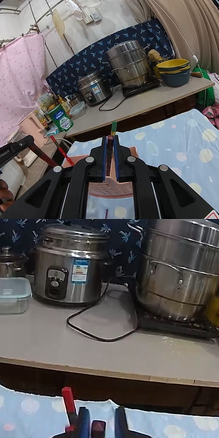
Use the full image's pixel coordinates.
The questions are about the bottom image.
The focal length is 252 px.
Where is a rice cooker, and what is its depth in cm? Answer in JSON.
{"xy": [71, 269], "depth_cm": 74.3}
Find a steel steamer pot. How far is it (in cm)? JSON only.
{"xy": [183, 263], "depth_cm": 65.6}
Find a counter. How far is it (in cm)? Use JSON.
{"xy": [122, 353], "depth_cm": 63.6}
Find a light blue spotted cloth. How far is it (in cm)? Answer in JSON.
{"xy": [20, 434], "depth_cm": 38.8}
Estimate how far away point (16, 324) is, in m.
0.680
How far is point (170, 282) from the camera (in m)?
0.687
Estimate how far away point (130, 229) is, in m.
0.946
